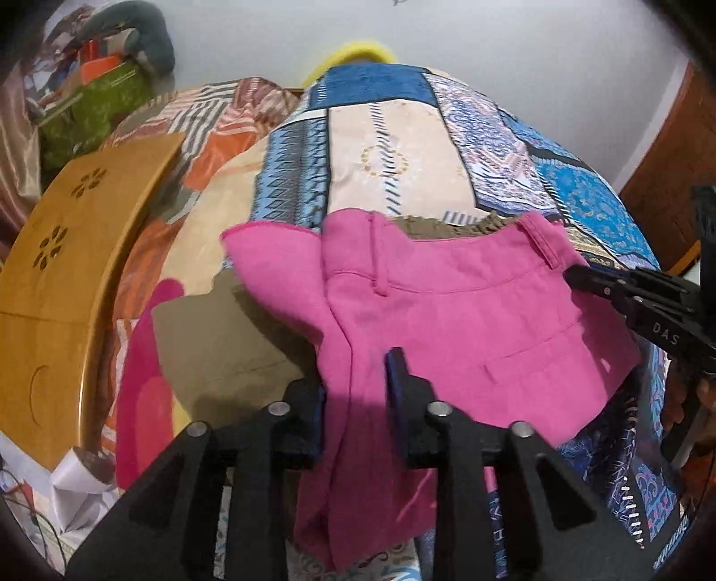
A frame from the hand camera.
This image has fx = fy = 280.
- Estimate the distance from the camera to the spot at [453, 393]. Answer in centimeters.
- I'd say 11.9 centimetres.
- checking depth order, the spot at [272, 384] or the spot at [251, 493] nearer the camera?
- Closer: the spot at [251, 493]
- Along the viewing direction, how far away is the spot at [466, 417]? Answer in centimeters.
- It's 7.1 centimetres away.
- Determine the distance from the spot at [251, 493] to the spot at [272, 384]. Answer in centimeters.
- The distance is about 8.4 centimetres.
